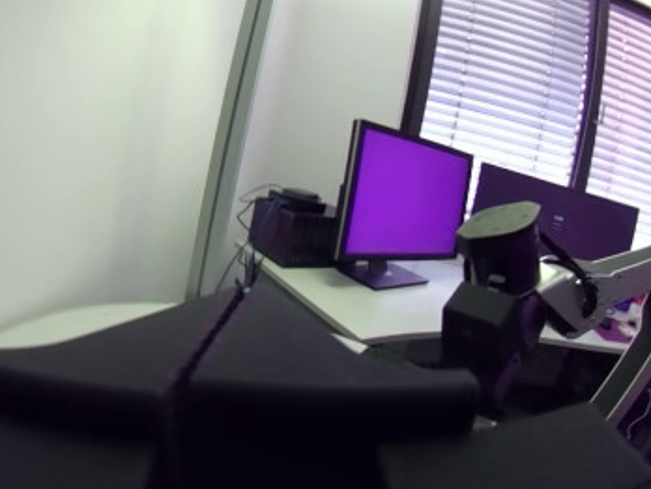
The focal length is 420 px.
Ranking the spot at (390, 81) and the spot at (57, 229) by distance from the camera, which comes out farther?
Looks like the spot at (390, 81).
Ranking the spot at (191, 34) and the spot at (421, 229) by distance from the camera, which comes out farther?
Looks like the spot at (421, 229).
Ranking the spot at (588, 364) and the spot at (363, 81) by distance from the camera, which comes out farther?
Looks like the spot at (363, 81).
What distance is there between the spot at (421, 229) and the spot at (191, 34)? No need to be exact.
Straight line: 1.0 metres.
